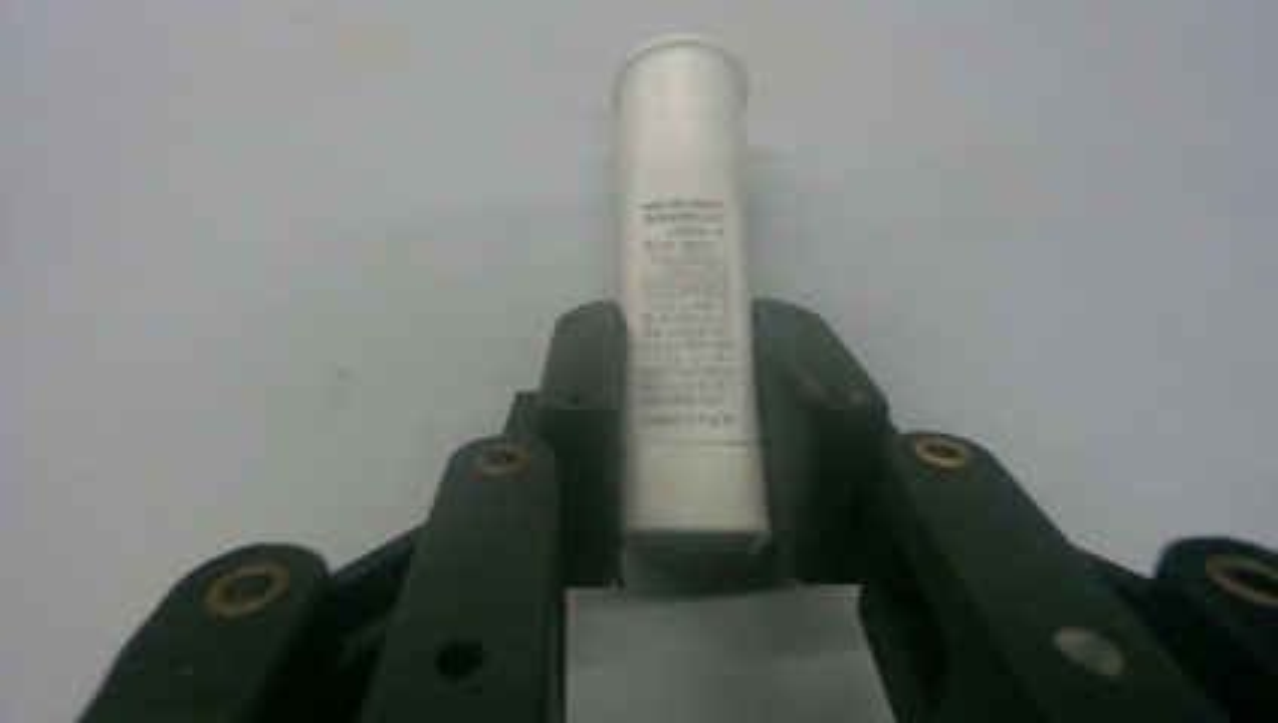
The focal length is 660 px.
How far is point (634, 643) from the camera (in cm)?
9.3
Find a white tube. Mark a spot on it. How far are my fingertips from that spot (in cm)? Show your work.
Where the fingertips would meet: at (689, 399), depth ≈ 11.2 cm
White tube: at (685, 257), depth ≈ 9.0 cm
Ahead = object depth - fingertip depth = 9.0 - 11.2 = -2.2 cm
Right of the fingertips ≈ -0.2 cm
Down from the fingertips ≈ -2.1 cm
Distance = √(ahead² + right² + down²) = √((-2.2)² + (-0.2)² + (-2.1)²) = 3.0 cm
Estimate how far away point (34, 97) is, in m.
0.158
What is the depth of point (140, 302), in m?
0.127
